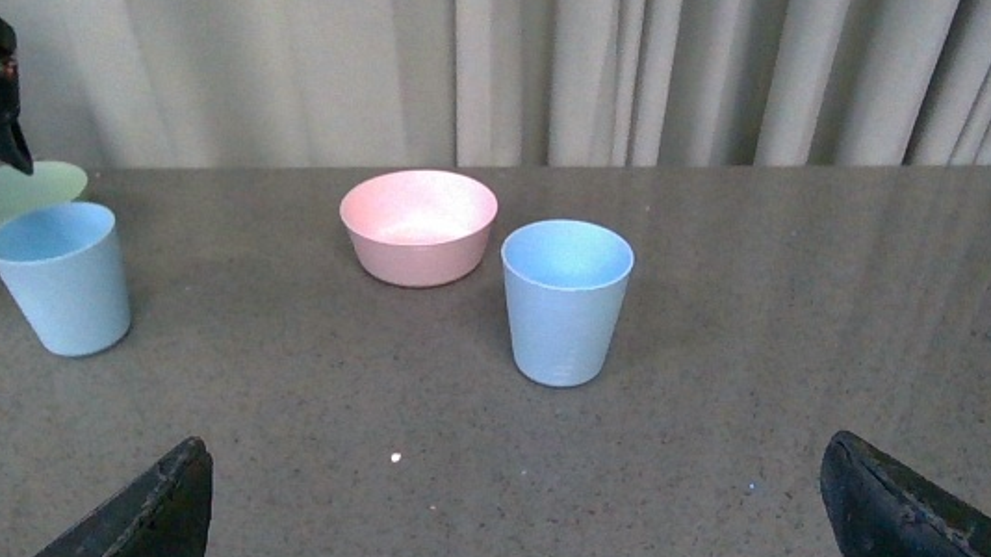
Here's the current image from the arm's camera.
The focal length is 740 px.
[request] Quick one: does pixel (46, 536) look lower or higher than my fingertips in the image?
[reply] Pixel (46, 536) is lower in the image.
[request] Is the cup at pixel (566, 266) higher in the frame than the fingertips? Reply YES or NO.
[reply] YES.
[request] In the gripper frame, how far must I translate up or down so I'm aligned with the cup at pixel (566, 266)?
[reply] It's 15.7 cm down in the gripper's frame.
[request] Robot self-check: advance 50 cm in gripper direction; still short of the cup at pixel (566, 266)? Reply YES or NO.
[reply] NO
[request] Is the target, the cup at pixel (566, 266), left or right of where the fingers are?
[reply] Hmm, right.
